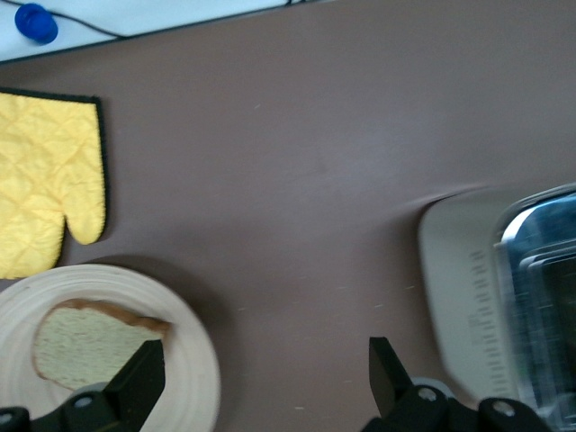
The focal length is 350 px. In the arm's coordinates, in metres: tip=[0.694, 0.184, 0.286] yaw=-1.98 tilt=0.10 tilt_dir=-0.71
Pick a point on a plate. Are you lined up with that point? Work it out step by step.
Plate: at (189, 402)
Going straight down, the gripper lands at: (273, 258)
Error right in the image ≈ -0.106 m
Error up in the image ≈ -0.176 m
Image right, in the arm's axes = (cos(yaw), sin(yaw)) = (cos(-1.98), sin(-1.98)) = (-0.398, -0.917)
Image up, in the arm's axes = (-sin(yaw), cos(yaw)) = (0.917, -0.398)
Move = error right · image right + error up · image up = -0.106 · (-0.398, -0.917) + (-0.176) · (0.917, -0.398) = (-0.119, 0.167) m
New position = tip + move = (0.694, 0.184) + (-0.119, 0.167) = (0.575, 0.351) m
Length of the move = √((-0.119)² + 0.167²) = 0.205 m
Lined up (within 0.02 m)? 0.205 ≥ 0.02, so no
